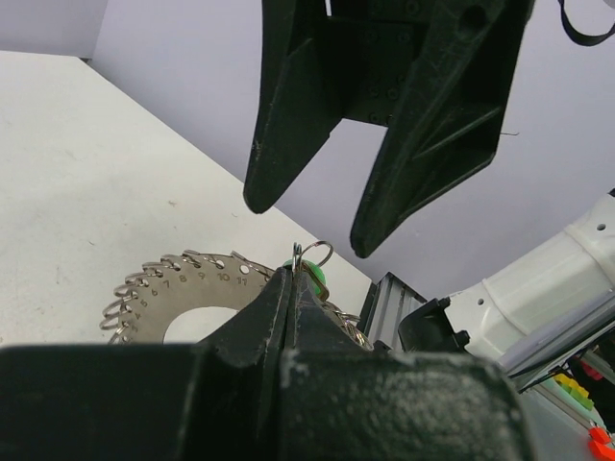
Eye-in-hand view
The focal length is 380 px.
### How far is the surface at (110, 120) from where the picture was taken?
I'd say 61.0cm.

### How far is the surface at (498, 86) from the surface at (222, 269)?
Best guess: 13.2cm.

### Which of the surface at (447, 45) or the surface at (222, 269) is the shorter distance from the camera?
Looks like the surface at (447, 45).

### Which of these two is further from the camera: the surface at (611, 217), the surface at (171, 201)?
The surface at (171, 201).

